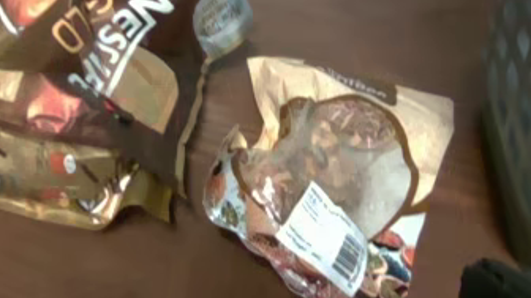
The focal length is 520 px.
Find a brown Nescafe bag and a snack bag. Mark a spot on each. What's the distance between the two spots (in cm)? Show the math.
Brown Nescafe bag: at (24, 109), depth ~ 27.0 cm
Snack bag: at (316, 193), depth ~ 27.6 cm
Offset in the image plane ~ 16.2 cm
Depth offset = 27.6 - 27.0 = 0.6 cm
Straight-line distance = sqrt(offset in the image plane**2 + depth offset**2) = sqrt(16.2**2 + 0.6**2) = 16.2 cm
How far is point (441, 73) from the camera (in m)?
0.417
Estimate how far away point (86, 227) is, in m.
0.297
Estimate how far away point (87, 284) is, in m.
0.270
